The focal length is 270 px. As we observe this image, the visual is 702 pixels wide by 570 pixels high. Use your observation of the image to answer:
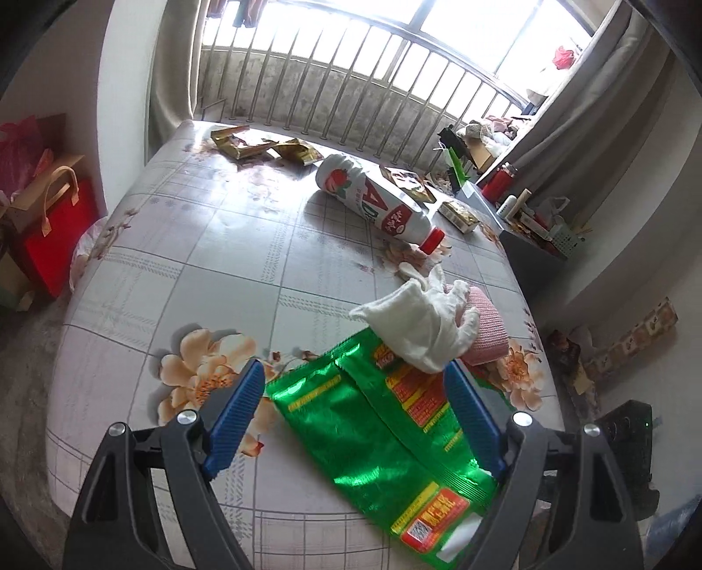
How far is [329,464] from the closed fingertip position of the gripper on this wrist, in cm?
9.2

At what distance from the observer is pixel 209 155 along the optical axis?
0.351 m

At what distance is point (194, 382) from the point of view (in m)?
0.167

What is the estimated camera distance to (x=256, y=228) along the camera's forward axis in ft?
0.940

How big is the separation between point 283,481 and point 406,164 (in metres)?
2.221

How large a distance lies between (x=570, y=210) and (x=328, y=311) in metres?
1.314

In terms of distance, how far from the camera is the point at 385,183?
13.45 inches

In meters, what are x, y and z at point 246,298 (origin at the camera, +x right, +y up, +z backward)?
(-0.092, -0.002, -0.229)

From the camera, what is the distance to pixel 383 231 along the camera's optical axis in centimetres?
36.1

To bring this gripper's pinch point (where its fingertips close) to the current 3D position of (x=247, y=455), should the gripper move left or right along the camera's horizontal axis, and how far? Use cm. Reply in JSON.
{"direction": "left", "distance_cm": 7.0}

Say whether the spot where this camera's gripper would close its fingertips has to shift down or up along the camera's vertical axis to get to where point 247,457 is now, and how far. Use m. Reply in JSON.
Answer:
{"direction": "down", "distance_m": 0.075}

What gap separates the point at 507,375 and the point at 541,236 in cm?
99.2

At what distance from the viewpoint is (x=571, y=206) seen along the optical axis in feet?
2.927

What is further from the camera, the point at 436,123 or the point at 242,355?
the point at 436,123

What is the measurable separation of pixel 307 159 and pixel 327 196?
8.5 centimetres

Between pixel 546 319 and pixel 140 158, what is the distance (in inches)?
80.44

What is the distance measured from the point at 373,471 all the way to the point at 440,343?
0.390ft

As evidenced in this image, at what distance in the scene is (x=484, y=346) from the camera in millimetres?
252

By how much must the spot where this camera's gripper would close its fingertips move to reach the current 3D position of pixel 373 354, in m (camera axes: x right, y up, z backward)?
(0.019, -0.015, -0.096)

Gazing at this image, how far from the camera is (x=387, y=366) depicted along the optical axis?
22.5 cm

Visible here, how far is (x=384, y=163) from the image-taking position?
6.061ft

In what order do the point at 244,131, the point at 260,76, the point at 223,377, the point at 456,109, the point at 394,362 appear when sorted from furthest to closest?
the point at 456,109
the point at 260,76
the point at 244,131
the point at 394,362
the point at 223,377

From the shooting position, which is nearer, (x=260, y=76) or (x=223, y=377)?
(x=223, y=377)

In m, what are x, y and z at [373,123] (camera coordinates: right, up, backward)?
(0.167, 1.276, -1.710)

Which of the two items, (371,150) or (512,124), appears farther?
(371,150)

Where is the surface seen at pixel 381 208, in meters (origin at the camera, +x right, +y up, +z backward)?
(0.040, 0.113, -0.336)

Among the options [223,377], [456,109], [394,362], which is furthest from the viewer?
[456,109]
